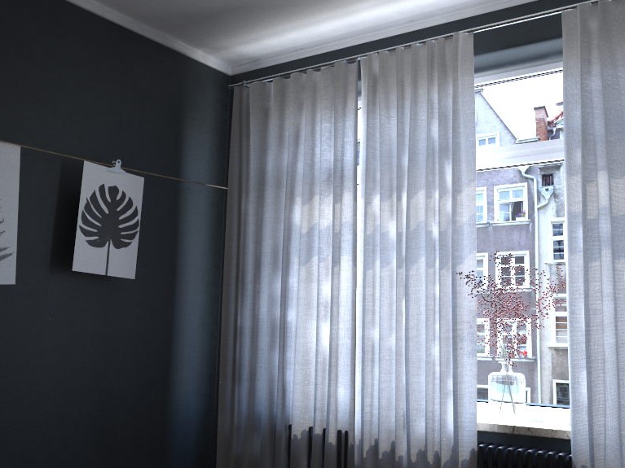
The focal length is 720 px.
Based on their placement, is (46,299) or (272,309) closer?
(46,299)

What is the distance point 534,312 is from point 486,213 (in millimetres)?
586

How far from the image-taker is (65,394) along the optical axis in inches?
144

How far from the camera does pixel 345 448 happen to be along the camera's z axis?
378 cm

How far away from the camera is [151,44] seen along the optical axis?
4.28 meters

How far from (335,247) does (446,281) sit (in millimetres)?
694

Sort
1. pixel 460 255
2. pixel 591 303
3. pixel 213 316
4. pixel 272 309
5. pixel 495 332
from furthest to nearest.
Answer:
pixel 213 316
pixel 272 309
pixel 495 332
pixel 460 255
pixel 591 303

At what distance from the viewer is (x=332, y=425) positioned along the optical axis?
12.4 feet

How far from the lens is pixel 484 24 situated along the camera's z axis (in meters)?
3.80

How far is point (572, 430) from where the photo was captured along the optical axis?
3123 mm

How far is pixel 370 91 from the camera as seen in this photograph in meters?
3.90

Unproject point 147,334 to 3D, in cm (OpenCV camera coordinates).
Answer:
(-94, 57, 413)

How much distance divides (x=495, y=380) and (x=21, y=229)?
241cm

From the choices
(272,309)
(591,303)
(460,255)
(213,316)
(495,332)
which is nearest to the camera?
(591,303)

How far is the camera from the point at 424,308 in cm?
361

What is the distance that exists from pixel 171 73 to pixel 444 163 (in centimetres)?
183

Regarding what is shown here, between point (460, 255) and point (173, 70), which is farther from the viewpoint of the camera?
point (173, 70)

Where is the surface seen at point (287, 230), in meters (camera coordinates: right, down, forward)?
(-0.14, -0.02, 4.15)

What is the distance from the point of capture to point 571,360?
315 centimetres

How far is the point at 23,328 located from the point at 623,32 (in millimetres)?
3111

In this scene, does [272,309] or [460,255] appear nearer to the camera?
[460,255]

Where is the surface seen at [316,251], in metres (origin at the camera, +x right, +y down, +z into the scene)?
(0.02, 0.10, 4.08)

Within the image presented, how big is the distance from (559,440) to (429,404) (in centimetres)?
61
